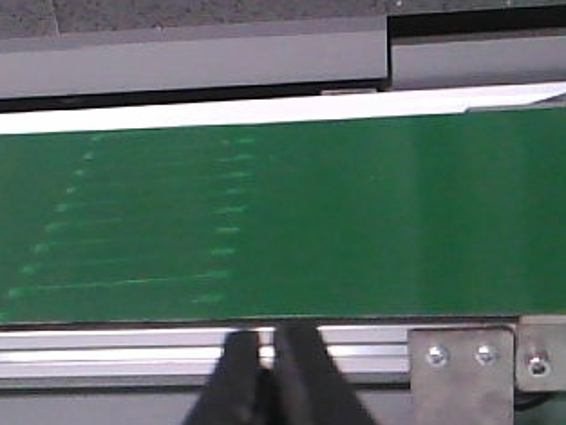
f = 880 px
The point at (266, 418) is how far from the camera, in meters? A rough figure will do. About 0.09 m.
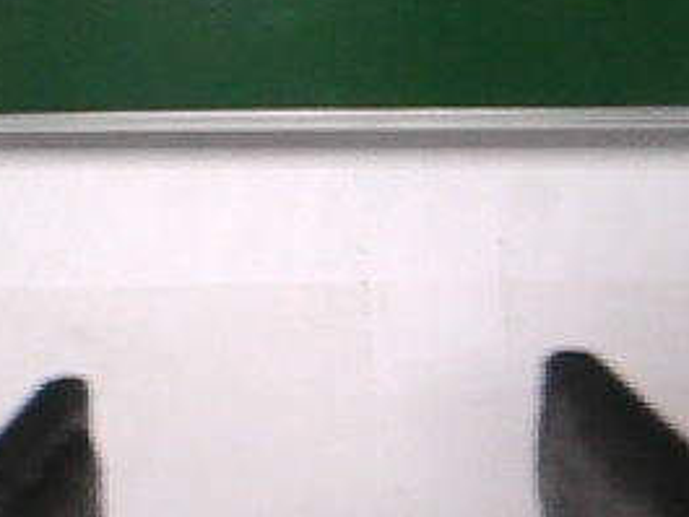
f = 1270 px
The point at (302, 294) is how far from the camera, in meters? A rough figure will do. About 0.27 m.
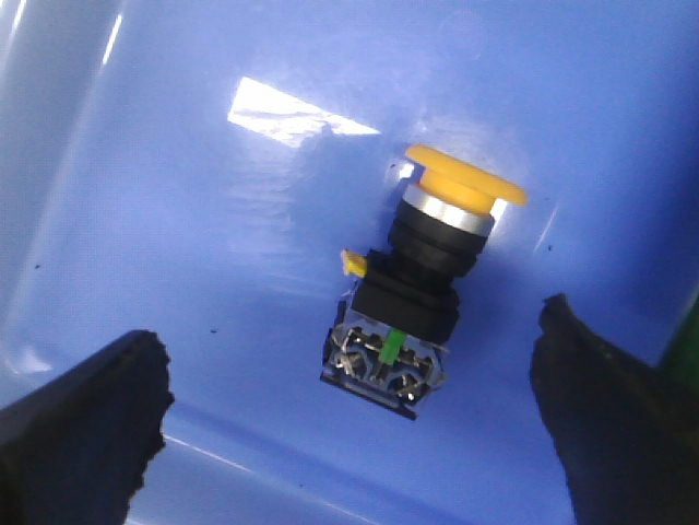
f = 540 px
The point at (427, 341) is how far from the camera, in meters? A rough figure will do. About 0.15 m.
